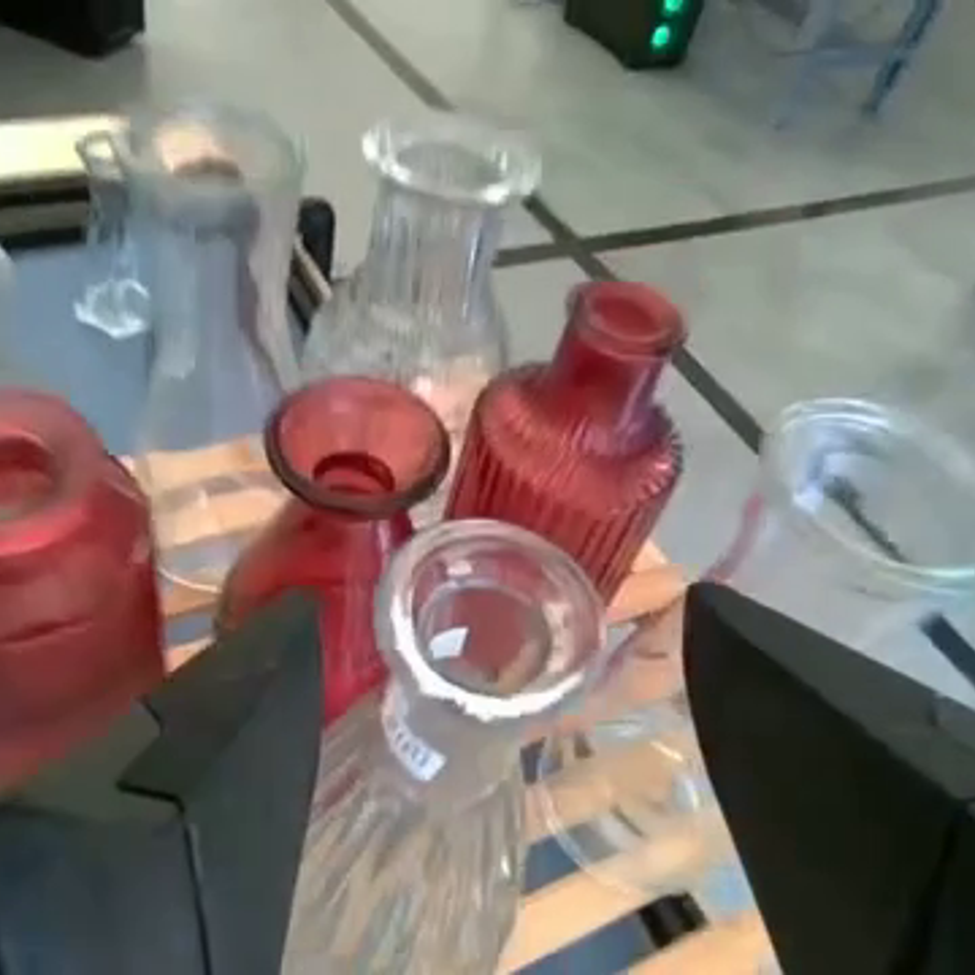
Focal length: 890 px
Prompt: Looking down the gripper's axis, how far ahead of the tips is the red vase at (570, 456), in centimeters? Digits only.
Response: 11.6

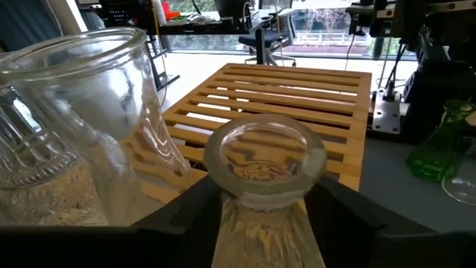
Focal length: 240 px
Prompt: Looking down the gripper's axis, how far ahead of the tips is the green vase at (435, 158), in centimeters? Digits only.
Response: 26.1

